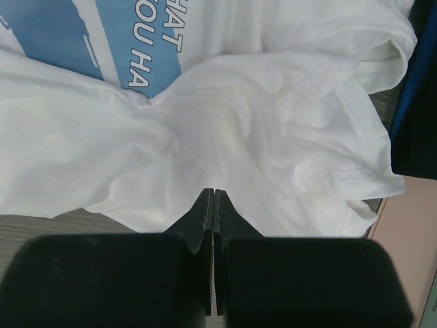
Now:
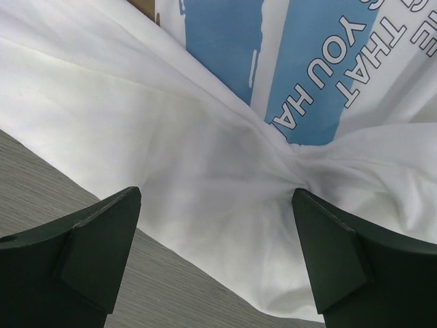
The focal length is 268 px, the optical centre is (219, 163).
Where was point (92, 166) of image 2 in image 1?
out of view
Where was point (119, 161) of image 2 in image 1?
out of view
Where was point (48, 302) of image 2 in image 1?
on the gripper
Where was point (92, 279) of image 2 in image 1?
on the gripper
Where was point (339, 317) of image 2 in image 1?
on the gripper
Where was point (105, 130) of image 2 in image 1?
out of view
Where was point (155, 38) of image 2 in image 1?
out of view
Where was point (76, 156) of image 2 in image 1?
out of view
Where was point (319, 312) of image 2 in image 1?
on the gripper
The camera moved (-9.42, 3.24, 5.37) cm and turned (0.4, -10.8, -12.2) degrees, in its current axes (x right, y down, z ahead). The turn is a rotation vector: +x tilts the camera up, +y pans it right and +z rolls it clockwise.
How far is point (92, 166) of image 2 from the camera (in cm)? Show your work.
Match in image 1: out of view, so can't triangulate
Depth by eye ≈ 15.8 cm
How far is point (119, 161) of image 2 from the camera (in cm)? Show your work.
Match in image 1: out of view, so can't triangulate
Depth by eye ≈ 15.5 cm
